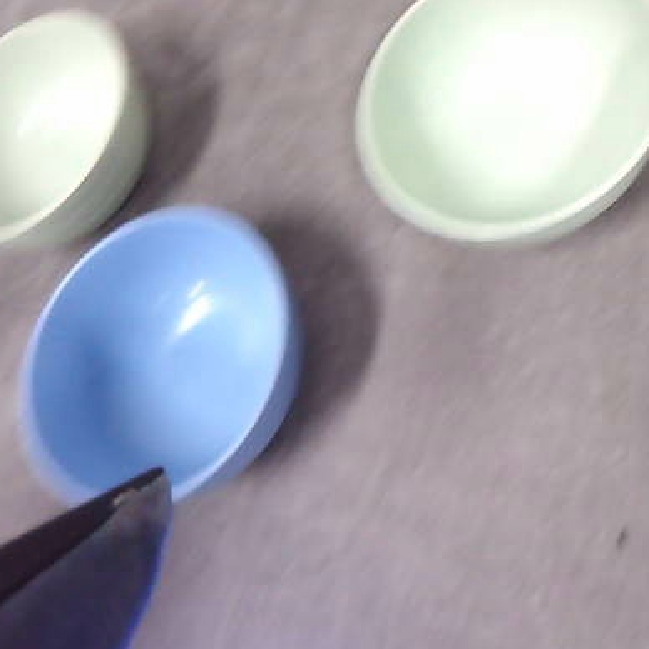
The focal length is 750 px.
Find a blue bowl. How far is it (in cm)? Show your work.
Location: (163, 353)
Endpoints: (24, 359), (300, 350)
Apparent size = sqrt((300 - 24)**2 + (359 - 350)**2) = 276 px
Physical size ~ 13.7 cm
Depth = focal length * physical size / apparent size = 750 * 13.7 / 276 = 37.2 cm
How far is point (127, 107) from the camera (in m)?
0.400
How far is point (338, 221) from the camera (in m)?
0.396
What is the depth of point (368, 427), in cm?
35.5
